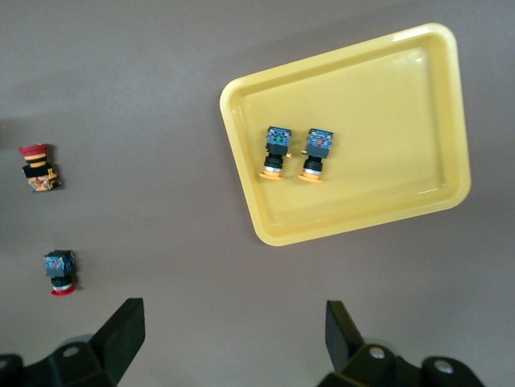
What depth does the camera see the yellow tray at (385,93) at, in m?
0.460
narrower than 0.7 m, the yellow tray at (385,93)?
yes
